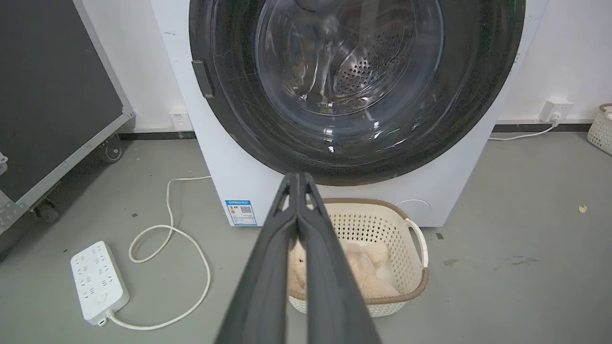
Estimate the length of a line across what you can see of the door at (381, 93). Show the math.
True span ≈ 47.4 cm
Opposite edges: (202, 93), (498, 93)
Span in the image = 498 - 202 = 296 px
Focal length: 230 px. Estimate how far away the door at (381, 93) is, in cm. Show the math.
Depth = focal length * true span / span in the image = 230 * 47.4 / 296 = 36.8 cm
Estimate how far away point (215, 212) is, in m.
0.776
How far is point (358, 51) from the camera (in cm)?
41.4
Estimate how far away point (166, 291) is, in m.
0.580
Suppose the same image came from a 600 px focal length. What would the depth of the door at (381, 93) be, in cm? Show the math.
Depth = focal length * true span / span in the image = 600 * 47.4 / 296 = 96.1 cm
